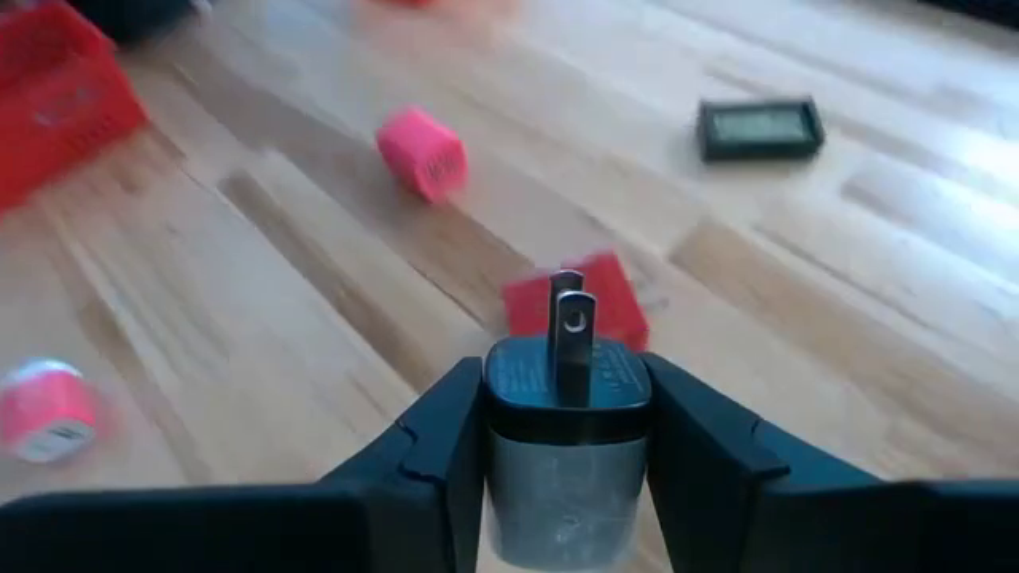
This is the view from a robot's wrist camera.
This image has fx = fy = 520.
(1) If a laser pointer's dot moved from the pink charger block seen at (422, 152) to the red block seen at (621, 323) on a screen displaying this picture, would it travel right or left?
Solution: Right
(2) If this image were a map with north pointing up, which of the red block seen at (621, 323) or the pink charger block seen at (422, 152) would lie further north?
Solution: The pink charger block
